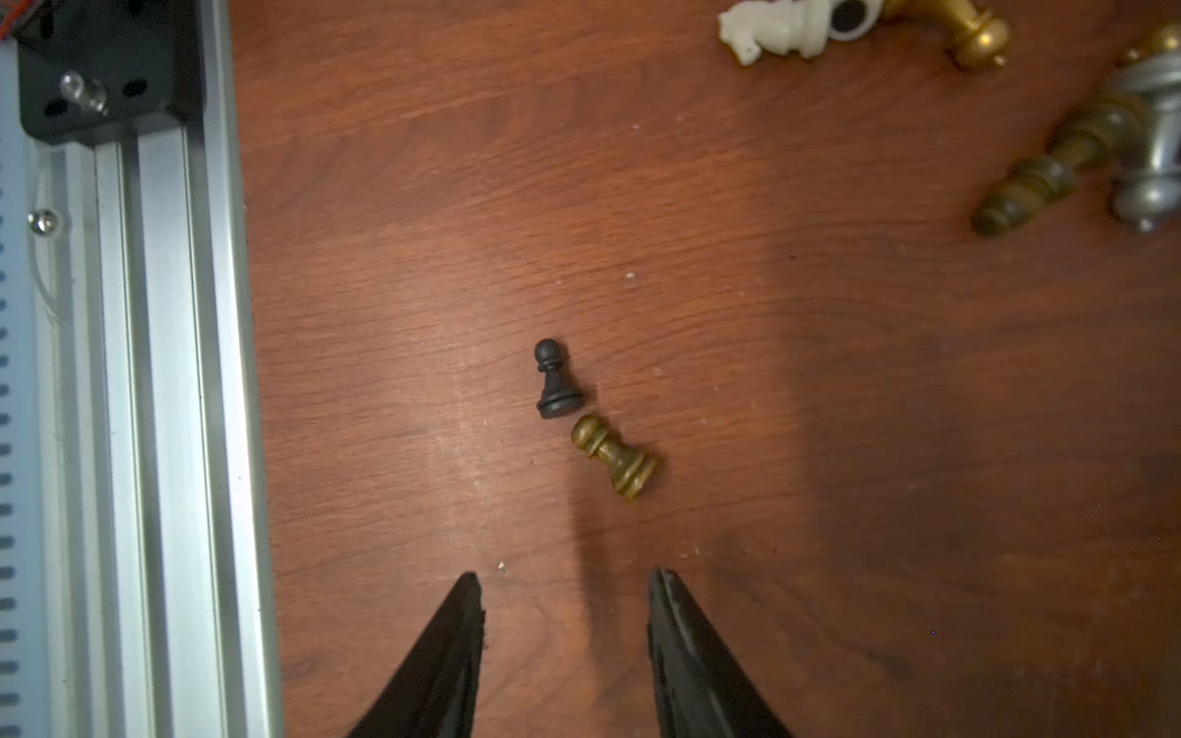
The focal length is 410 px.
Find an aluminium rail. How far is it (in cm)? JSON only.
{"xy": [160, 383], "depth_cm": 16.2}
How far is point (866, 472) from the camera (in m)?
0.13
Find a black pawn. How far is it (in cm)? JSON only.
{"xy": [555, 380], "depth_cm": 13.2}
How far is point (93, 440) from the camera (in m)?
0.16
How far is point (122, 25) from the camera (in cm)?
16.0
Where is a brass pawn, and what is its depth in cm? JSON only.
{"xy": [617, 457], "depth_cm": 13.1}
